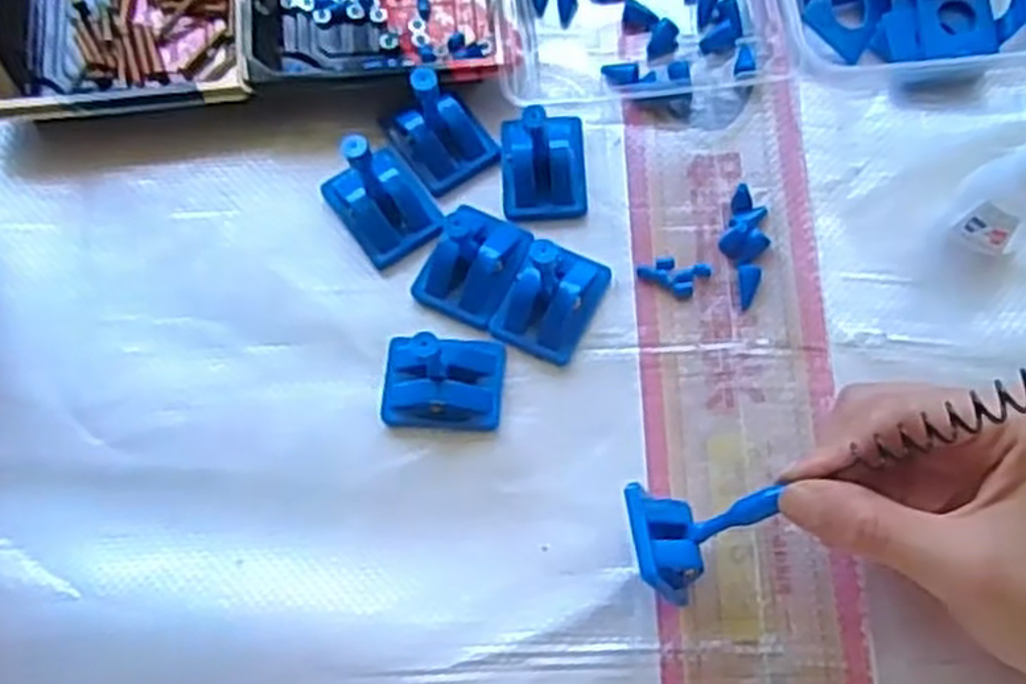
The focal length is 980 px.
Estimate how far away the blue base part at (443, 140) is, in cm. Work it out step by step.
Edge pixels: (412, 70), (492, 166)
True size ≈ 4.9 cm
Size in the image = √((492 − 412)² + (166 − 70)²) = 125 px
Depth = focal length × true size ÷ size in the image = 980 × 4.9 ÷ 125 = 38.4 cm
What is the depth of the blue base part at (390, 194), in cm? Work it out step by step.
Edge pixels: (343, 141), (421, 247)
True size ≈ 5.1 cm
Size in the image = √((421 − 343)² + (247 − 141)²) = 132 px
Depth = focal length × true size ÷ size in the image = 980 × 5.1 ÷ 132 = 37.9 cm
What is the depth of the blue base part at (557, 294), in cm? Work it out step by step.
Edge pixels: (575, 252), (525, 352)
True size ≈ 4.3 cm
Size in the image = √((575 − 525)² + (352 − 252)²) = 112 px
Depth = focal length × true size ÷ size in the image = 980 × 4.3 ÷ 112 = 37.6 cm
